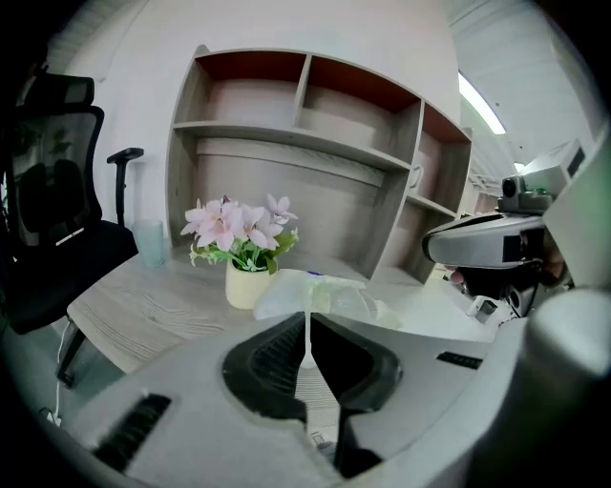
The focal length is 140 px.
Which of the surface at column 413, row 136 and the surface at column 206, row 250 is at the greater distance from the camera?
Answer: surface at column 413, row 136
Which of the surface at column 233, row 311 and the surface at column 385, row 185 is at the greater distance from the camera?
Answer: surface at column 385, row 185
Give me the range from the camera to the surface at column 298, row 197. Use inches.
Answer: 17.1
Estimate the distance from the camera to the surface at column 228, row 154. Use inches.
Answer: 14.3
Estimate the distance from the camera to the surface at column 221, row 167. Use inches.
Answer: 14.9
